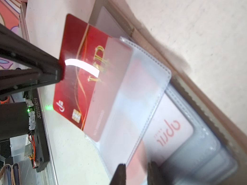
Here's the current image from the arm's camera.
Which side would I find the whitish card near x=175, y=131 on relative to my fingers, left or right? right
